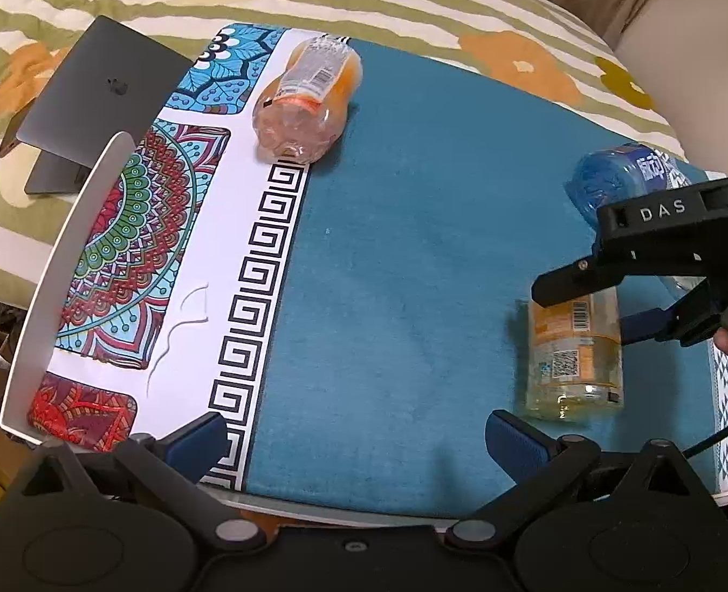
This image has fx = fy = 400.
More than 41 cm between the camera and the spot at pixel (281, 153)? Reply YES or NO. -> NO.
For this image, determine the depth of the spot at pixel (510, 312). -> 25.0 cm.
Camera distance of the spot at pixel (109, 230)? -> 21.0 cm.
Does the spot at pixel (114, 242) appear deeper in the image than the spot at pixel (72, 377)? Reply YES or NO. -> YES.
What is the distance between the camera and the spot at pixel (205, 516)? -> 6.1 cm.
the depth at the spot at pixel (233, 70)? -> 29.7 cm.
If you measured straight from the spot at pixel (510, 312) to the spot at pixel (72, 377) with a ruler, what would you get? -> 26.9 cm.
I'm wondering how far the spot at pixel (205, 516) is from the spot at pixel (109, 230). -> 21.2 cm.
